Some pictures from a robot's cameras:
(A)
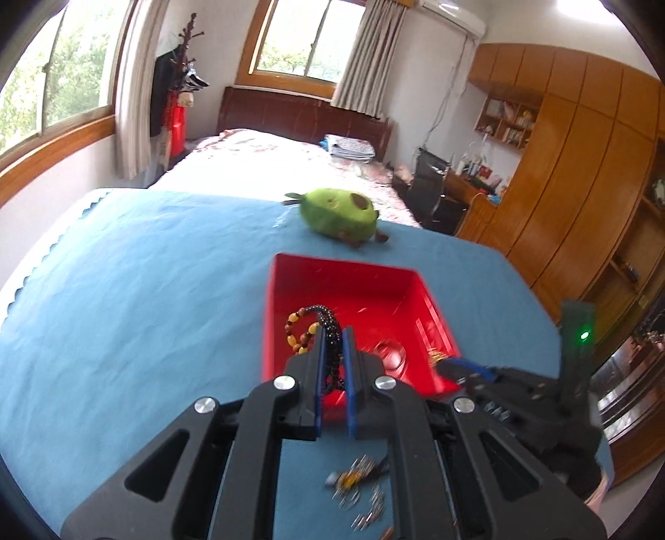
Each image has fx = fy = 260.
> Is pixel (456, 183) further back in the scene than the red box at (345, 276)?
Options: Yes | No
Yes
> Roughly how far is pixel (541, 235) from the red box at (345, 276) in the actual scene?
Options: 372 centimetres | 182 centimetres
182 centimetres
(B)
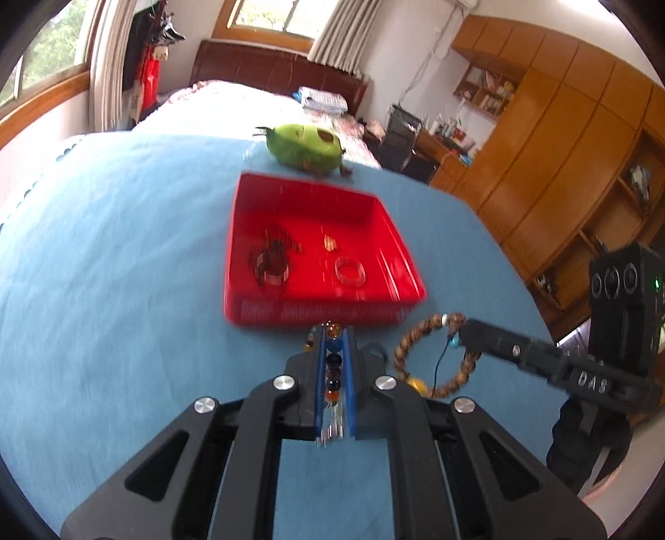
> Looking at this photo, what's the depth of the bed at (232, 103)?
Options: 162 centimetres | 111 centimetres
162 centimetres
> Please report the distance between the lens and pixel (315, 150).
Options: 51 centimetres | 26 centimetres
51 centimetres
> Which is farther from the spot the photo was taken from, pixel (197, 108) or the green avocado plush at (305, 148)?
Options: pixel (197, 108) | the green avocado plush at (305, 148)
pixel (197, 108)
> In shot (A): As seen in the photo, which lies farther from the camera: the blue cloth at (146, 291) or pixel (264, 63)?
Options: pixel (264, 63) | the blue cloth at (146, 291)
pixel (264, 63)
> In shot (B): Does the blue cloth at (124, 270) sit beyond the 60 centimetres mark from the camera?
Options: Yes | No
No
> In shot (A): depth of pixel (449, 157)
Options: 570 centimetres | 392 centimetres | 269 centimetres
269 centimetres
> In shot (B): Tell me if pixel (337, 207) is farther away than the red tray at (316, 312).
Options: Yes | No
Yes
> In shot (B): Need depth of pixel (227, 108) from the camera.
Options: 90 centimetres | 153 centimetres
153 centimetres
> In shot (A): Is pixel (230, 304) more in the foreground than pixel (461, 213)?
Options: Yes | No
Yes
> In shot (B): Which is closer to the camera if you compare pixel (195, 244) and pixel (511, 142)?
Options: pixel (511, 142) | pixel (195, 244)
pixel (195, 244)
